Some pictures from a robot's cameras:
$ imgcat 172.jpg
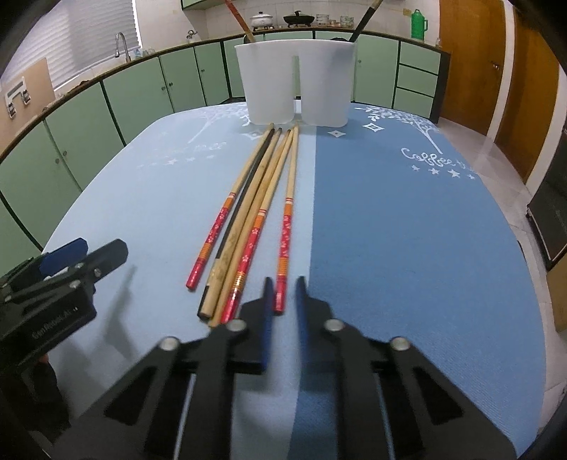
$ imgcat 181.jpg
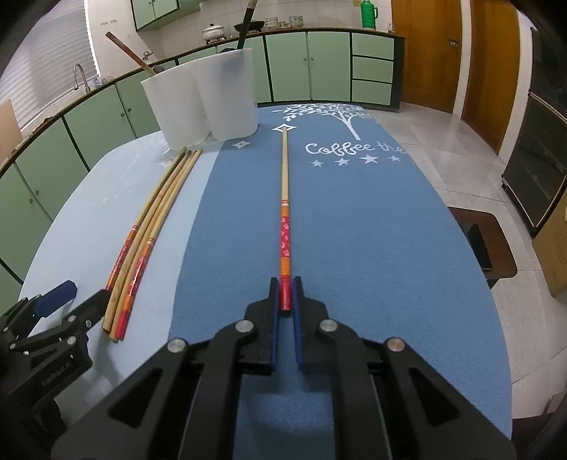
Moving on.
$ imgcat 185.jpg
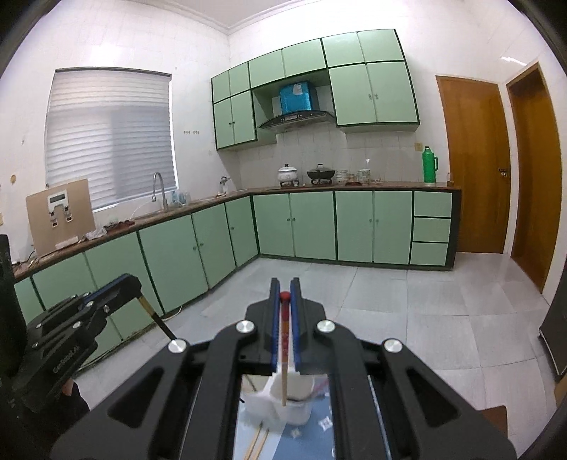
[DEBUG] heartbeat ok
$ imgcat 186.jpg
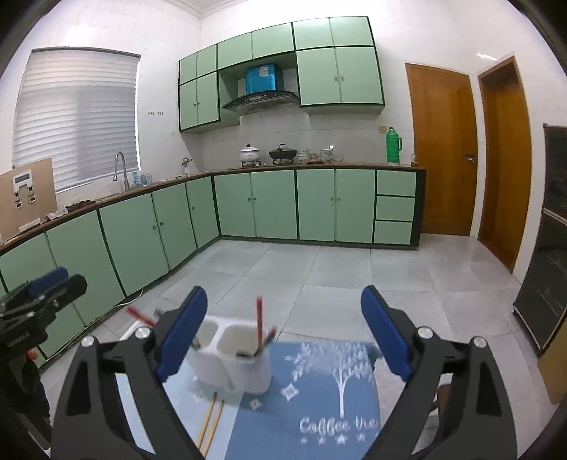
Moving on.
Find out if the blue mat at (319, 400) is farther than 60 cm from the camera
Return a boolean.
False
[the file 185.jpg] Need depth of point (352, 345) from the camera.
The camera is 6.6 cm from point (352, 345).
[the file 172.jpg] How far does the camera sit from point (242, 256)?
Approximately 14.0 cm.
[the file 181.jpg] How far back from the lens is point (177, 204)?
Looks like 19.4 cm.
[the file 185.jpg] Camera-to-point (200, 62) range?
About 208.9 cm.
